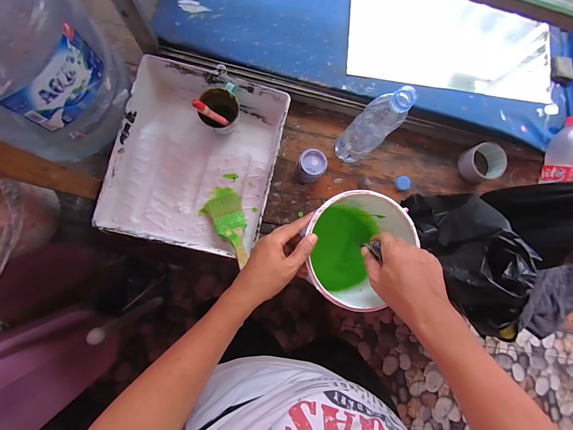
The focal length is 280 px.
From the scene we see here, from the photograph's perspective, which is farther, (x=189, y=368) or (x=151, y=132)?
(x=151, y=132)

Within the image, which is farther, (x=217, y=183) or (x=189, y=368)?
(x=217, y=183)

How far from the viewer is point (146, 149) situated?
548 mm

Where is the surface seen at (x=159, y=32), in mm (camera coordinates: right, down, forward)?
(-260, -372, 563)

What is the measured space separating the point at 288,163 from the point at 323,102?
15.3cm

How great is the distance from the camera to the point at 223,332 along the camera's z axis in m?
0.333

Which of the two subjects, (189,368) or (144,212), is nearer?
(189,368)

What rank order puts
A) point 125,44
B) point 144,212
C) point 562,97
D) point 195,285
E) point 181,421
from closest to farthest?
point 181,421, point 144,212, point 125,44, point 562,97, point 195,285

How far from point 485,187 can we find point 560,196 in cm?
16.7

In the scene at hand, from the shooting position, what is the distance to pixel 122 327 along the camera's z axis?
119.9cm

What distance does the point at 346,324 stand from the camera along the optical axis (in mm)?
1308

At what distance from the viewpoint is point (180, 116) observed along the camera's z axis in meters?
0.576

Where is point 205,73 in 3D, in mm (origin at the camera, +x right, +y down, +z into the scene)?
(-157, -276, 537)

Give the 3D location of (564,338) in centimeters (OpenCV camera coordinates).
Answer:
(146.1, 64.9, 144.9)

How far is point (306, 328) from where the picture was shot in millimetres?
1253

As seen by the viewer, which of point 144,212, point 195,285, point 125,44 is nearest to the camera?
point 144,212

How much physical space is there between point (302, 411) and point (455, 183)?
1.986 ft

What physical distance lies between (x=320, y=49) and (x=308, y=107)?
0.125 meters

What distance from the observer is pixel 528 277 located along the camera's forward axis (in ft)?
1.239

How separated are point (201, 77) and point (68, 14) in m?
0.227

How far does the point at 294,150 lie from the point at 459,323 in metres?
0.443

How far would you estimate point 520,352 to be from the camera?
1420mm

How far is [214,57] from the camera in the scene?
57.0 centimetres
